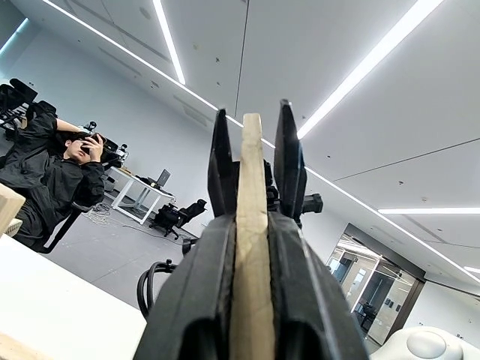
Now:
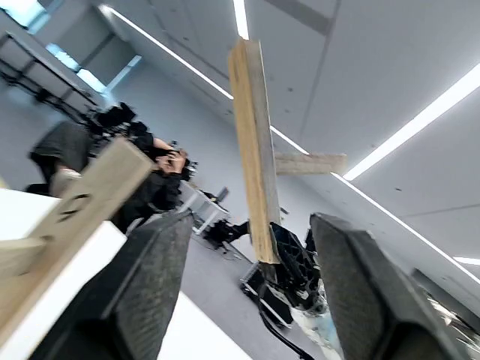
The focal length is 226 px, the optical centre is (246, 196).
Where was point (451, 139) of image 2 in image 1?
[365, 106]
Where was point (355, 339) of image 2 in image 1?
on the gripper
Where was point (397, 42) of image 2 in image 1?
[314, 11]
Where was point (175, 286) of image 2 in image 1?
on the gripper
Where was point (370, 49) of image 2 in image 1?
[290, 18]
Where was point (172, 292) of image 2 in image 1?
on the gripper
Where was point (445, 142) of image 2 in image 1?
[360, 109]
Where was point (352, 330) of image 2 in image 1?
on the gripper
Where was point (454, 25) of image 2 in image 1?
out of view
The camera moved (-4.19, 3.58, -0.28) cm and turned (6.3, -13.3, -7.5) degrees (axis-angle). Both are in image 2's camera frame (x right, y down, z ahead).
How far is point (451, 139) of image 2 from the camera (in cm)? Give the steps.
Match in image 1: (365, 106)
Lens distortion: small
Without the rotation = (365, 106) rotated by (-6.3, 13.3, 7.5) degrees = (448, 143)
Shift in y = 143 - 139 = 4 px, too small to triangulate
Depth by eye: about 193.4 cm
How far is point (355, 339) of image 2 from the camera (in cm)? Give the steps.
Match in image 1: it moves with the camera, so can't triangulate
Depth by eye: about 6.4 cm
